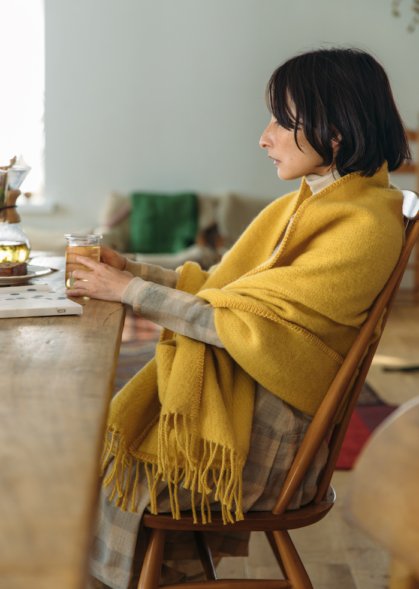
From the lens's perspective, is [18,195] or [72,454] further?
[18,195]

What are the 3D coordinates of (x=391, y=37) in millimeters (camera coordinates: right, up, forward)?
(1353, 1911, 4097)

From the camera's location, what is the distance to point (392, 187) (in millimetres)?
1038

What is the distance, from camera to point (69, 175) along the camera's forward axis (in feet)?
13.4

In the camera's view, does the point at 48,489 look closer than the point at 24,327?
Yes

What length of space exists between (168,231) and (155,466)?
9.95 feet

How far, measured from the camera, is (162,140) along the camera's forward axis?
409 centimetres

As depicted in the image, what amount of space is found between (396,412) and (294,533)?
4.35 feet

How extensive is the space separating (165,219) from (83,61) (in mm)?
1309

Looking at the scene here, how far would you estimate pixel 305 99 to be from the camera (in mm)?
954

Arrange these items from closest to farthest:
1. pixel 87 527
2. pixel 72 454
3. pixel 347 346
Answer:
1. pixel 87 527
2. pixel 72 454
3. pixel 347 346

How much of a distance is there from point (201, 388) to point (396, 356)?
8.28ft

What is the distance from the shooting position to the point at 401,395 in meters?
2.53

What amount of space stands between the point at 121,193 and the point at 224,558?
10.2 ft

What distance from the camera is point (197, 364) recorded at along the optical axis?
85 cm

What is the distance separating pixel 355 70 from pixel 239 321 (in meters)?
0.48

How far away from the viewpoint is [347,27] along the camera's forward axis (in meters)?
4.07

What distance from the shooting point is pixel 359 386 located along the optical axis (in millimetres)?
920

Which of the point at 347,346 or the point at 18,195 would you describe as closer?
the point at 347,346

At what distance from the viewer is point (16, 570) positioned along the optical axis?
0.29 meters

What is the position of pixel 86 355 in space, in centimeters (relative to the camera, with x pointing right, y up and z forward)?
(-14, -7, 64)

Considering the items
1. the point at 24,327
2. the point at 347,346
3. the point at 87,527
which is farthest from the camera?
the point at 347,346

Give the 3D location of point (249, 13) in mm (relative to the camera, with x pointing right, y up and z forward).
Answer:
(286, 2037, 3995)
